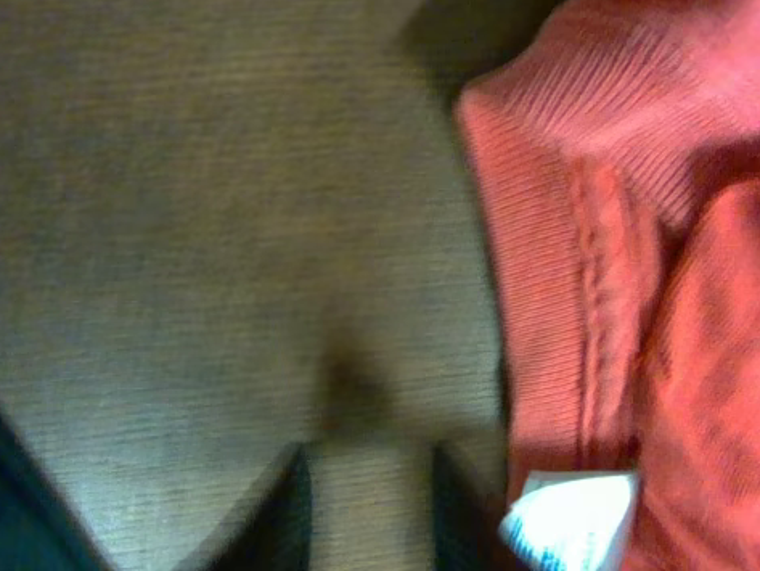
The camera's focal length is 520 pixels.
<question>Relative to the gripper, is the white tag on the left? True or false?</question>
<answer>False</answer>
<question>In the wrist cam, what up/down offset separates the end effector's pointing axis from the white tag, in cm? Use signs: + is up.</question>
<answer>-1.3</answer>
